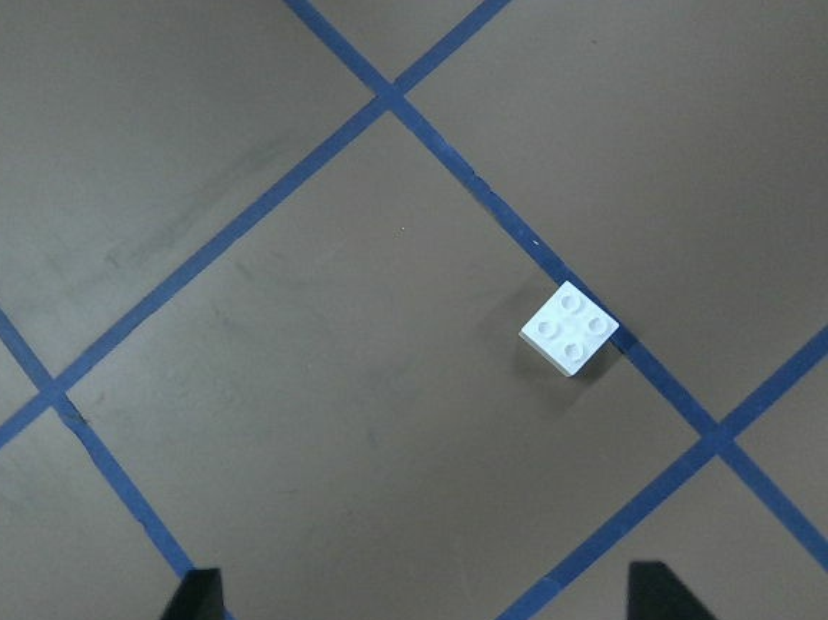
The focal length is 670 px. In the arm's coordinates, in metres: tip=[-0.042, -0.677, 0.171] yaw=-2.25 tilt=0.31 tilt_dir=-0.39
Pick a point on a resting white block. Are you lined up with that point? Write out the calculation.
Resting white block: pixel (567, 328)
Going straight down, the gripper lands at: (431, 522)
Offset right in the image ~ 0.066 m
Offset up in the image ~ 0.088 m
Image right, in the arm's axes = (cos(yaw), sin(yaw)) = (cos(-2.25), sin(-2.25)) = (-0.628, -0.778)
Image up, in the arm's axes = (-sin(yaw), cos(yaw)) = (0.778, -0.628)
Move = offset right * image right + offset up * image up = 0.066 * (-0.628, -0.778) + 0.088 * (0.778, -0.628) = (0.027, -0.107) m
Goal = tip + move = (-0.042, -0.677) + (0.027, -0.107) = (-0.015, -0.784) m
Distance to move = sqrt(0.027**2 + (-0.107)**2) = 0.110 m
Lined up (within 0.02 m)? 0.110 >= 0.02, so no
